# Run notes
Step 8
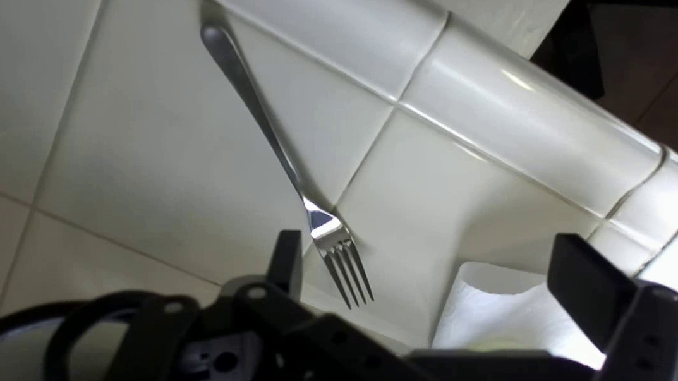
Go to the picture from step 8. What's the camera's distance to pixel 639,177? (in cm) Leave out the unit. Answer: 27.4
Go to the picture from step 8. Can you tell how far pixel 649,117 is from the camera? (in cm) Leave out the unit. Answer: 120.7
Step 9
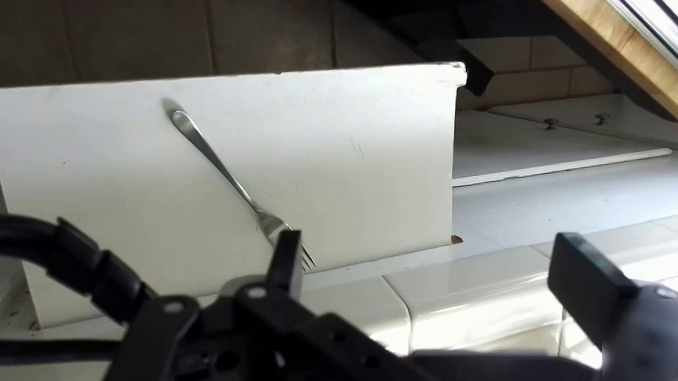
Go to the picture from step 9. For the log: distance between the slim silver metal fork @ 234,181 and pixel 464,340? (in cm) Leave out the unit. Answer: 23.5
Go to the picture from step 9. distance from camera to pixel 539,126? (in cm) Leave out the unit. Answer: 106.5
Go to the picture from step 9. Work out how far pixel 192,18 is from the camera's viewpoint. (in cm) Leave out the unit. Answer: 108.4
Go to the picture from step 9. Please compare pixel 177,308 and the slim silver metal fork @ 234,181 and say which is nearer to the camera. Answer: pixel 177,308
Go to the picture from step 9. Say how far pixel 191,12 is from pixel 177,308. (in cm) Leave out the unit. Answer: 111.1
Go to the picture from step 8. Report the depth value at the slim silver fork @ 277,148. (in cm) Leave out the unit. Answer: 25.7
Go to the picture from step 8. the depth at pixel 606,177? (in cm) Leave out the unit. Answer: 27.4
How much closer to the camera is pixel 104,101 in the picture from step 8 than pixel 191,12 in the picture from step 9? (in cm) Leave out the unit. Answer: 83.2
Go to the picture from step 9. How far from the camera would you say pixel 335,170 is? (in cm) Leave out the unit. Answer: 42.3
